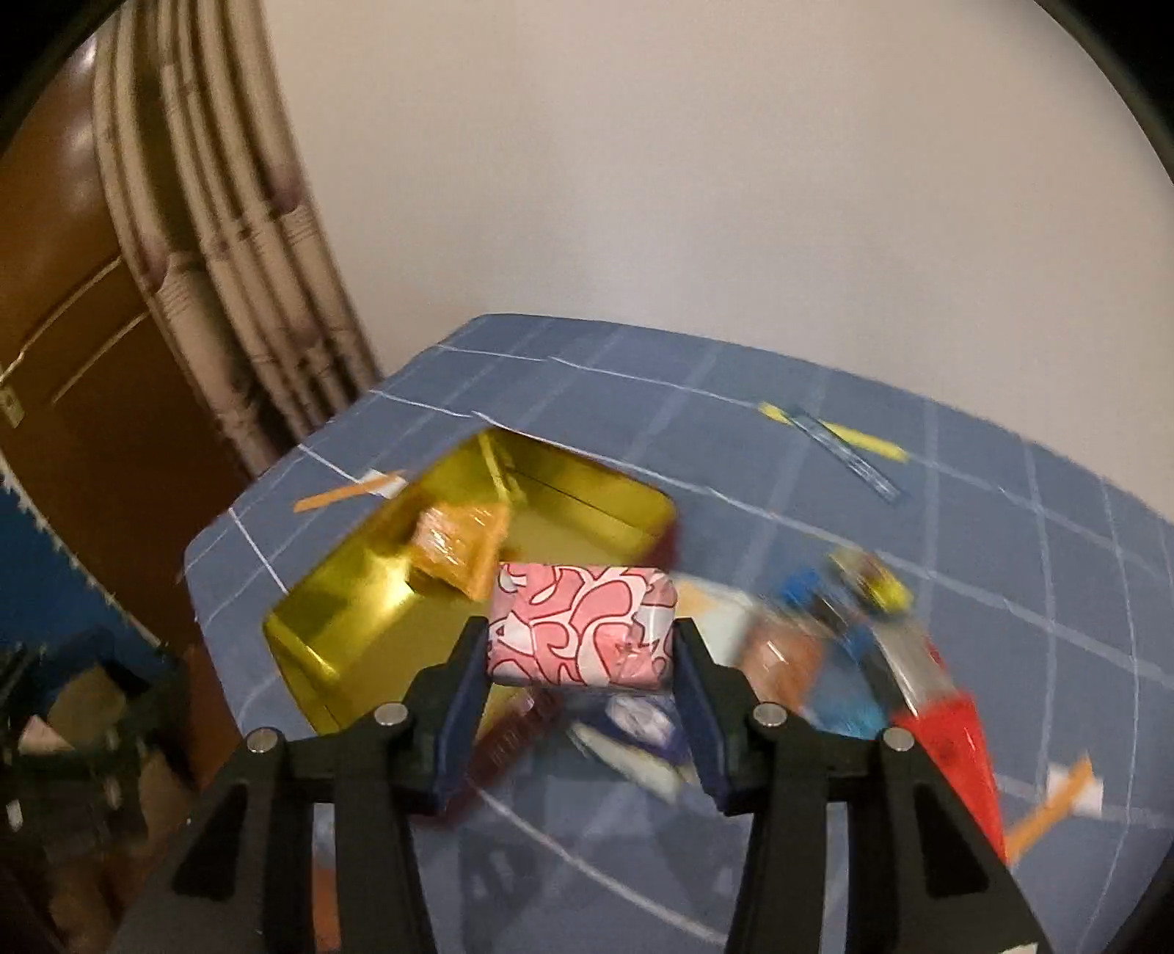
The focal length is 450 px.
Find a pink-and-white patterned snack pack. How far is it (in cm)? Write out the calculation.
Location: (560, 624)
Endpoints: (490, 622), (672, 630)
Size in the image = sqrt((672 - 490)**2 + (630 - 622)**2) = 182 px
Real size ~ 4.9 cm
Depth = focal length * real size / size in the image = 450 * 4.9 / 182 = 12.1 cm
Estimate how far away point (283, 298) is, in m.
0.80
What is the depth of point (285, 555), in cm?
36.6
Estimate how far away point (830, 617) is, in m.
0.22
